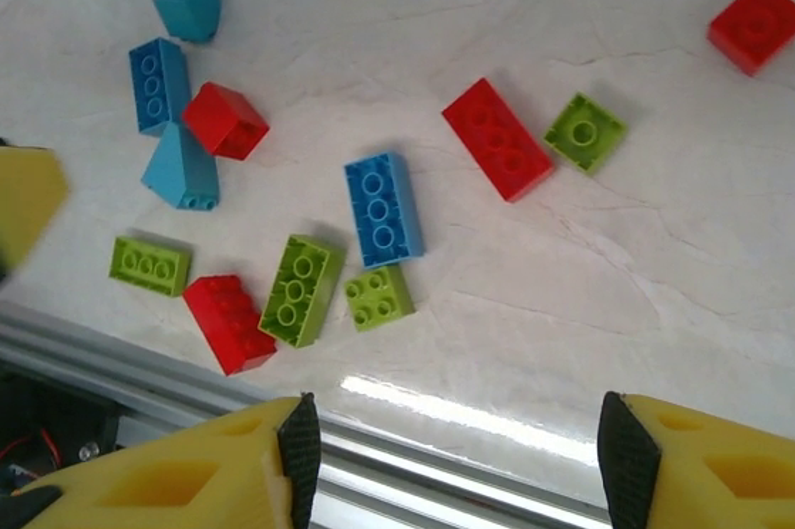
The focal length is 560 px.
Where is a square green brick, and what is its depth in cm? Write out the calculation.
Position in the image: (586, 131)
Edges: (560, 114), (611, 153)
Apparent size = √((611 - 560)² + (153 - 114)²) = 64 px
Actual size ≈ 3.4 cm
Distance from the camera = focal length · actual size / apparent size = 560 · 3.4 / 64 = 29.8 cm
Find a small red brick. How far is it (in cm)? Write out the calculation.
Position in the image: (758, 24)
Edges: (734, 1), (779, 49)
Apparent size = √((779 - 734)² + (49 - 1)²) = 66 px
Actual size ≈ 3.1 cm
Distance from the camera = focal length · actual size / apparent size = 560 · 3.1 / 66 = 26.3 cm
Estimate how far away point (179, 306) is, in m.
0.400
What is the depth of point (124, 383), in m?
0.419
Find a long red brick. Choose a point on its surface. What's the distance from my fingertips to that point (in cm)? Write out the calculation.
Where the fingertips would meet: at (457, 424), depth ≈ 9.3 cm
Long red brick: at (497, 140), depth ≈ 30.5 cm
Forward = object depth - fingertip depth = 30.5 - 9.3 = 21.2 cm
Right of the fingertips ≈ 2.5 cm
Down from the fingertips ≈ -7.5 cm
Total distance = √(forward² + right² + down²) = √(21.2² + 2.5² + (-7.5)²) = 22.6 cm
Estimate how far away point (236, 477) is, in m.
0.064
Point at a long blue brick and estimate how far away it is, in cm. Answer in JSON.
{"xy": [381, 206], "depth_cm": 33.3}
